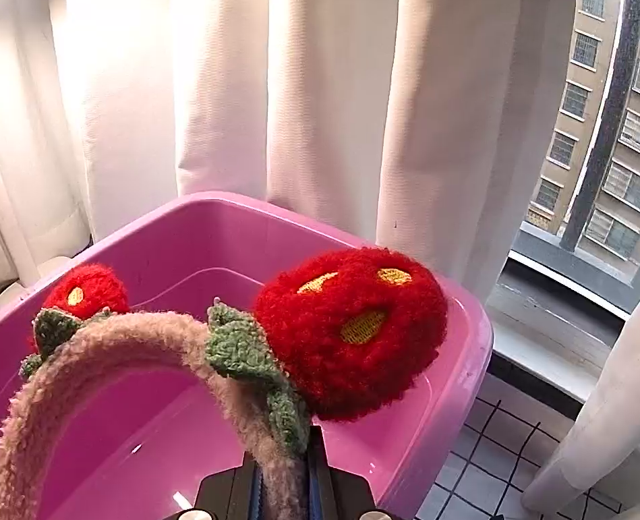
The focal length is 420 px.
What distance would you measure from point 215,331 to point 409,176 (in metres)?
0.170

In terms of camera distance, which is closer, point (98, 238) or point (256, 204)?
point (256, 204)

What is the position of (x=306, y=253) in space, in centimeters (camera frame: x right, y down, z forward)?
(-0.9, -0.5, 29.3)

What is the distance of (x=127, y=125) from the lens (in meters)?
0.317

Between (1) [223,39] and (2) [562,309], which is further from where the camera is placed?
(2) [562,309]

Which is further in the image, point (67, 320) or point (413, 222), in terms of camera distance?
point (413, 222)

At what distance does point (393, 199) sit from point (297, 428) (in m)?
0.185

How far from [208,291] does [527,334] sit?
295mm

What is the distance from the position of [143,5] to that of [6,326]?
0.260m

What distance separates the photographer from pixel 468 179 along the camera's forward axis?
24.2cm

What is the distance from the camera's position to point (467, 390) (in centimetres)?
18.0

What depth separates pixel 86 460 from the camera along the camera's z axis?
11.14 inches

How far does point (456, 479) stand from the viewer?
32.3 centimetres

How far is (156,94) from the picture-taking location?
0.310 metres

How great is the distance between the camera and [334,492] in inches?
3.26

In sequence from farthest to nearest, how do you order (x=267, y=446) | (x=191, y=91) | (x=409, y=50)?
(x=191, y=91)
(x=409, y=50)
(x=267, y=446)

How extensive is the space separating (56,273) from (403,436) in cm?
27.4

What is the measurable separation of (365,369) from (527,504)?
1.043 ft

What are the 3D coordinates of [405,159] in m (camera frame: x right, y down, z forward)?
(0.050, -0.060, 0.237)

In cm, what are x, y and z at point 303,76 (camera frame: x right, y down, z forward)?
(-0.8, -11.4, 23.8)

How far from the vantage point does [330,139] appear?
26.4cm

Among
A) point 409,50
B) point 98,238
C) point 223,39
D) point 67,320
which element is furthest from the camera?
point 98,238

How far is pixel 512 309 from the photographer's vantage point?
359 mm
